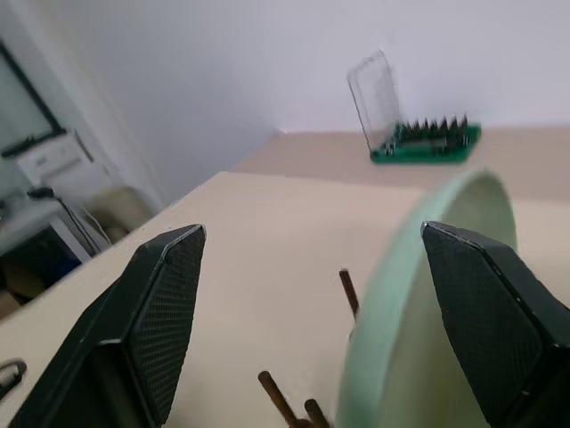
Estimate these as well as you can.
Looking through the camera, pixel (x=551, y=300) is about 2.5in away.
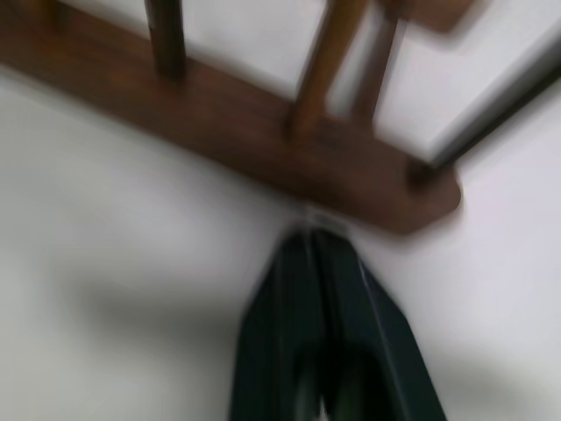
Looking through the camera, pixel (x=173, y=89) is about 3.8in away.
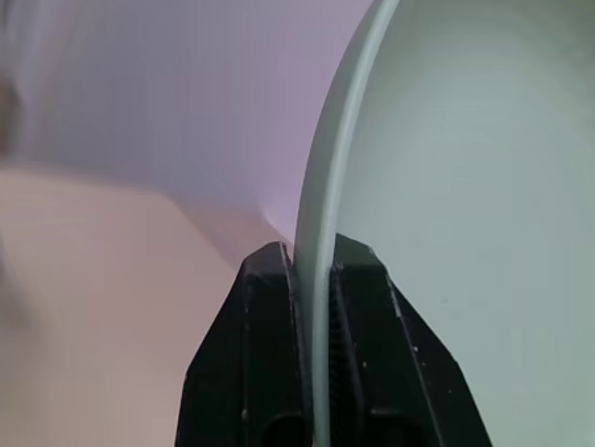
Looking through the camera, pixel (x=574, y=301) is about 6.9in away.
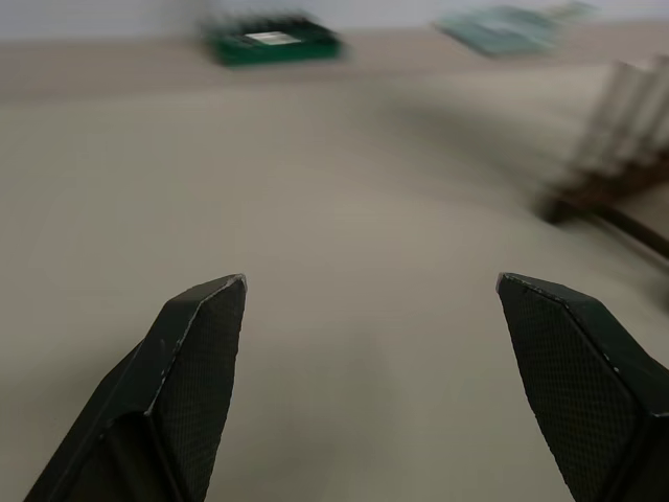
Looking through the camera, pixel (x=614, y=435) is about 2.4in away.
